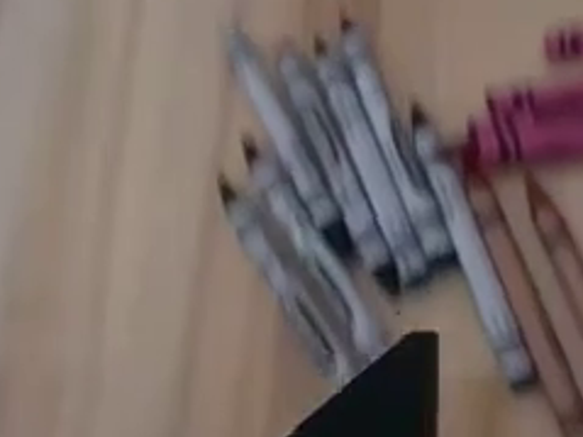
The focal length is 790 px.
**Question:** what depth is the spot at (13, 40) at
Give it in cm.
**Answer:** 30.9 cm

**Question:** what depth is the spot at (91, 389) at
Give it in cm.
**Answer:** 24.7 cm

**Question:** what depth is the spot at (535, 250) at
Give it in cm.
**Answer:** 21.4 cm

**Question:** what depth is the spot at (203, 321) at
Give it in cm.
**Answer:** 24.3 cm

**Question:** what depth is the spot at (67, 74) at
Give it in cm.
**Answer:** 29.5 cm

